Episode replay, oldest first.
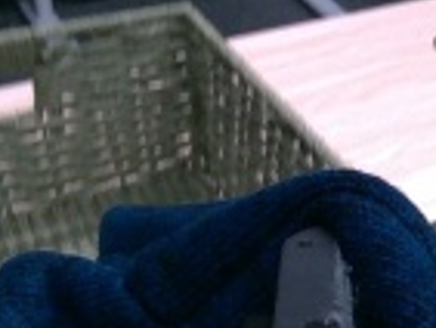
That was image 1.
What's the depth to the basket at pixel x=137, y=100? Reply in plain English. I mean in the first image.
Measured from the camera, the basket at pixel x=137, y=100 is 0.395 m away.
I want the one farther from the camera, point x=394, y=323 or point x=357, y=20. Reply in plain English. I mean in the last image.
Of point x=394, y=323 and point x=357, y=20, the more distant from the viewpoint is point x=357, y=20.
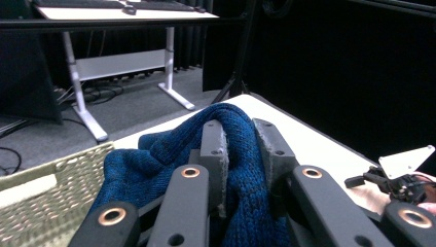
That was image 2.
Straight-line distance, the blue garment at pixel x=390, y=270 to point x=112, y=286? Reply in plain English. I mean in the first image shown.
Between the blue garment at pixel x=390, y=270 and point x=112, y=286, the distance is 0.067 m.
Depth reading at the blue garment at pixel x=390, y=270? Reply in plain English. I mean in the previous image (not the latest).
The blue garment at pixel x=390, y=270 has a depth from the camera of 0.094 m.
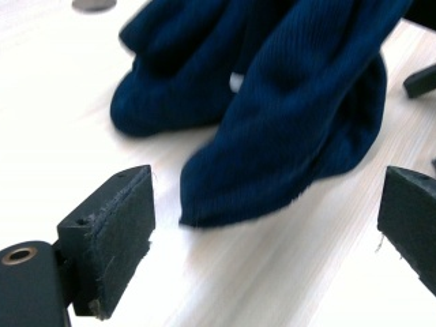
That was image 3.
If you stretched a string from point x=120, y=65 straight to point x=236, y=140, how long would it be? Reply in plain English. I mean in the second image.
Between point x=120, y=65 and point x=236, y=140, the distance is 1.806 m.
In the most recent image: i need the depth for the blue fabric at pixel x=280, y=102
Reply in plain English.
Judging by eye, the blue fabric at pixel x=280, y=102 is 0.132 m from the camera.
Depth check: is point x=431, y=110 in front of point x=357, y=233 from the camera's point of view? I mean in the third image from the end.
No
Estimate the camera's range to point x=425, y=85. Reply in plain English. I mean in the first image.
The depth at point x=425, y=85 is 0.548 m.
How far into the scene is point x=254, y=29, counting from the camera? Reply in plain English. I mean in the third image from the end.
From where the picture was taken, point x=254, y=29 is about 1.852 m away.
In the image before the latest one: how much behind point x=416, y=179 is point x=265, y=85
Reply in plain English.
Point x=265, y=85 sits deeper in the scene than point x=416, y=179, by 1.365 m.
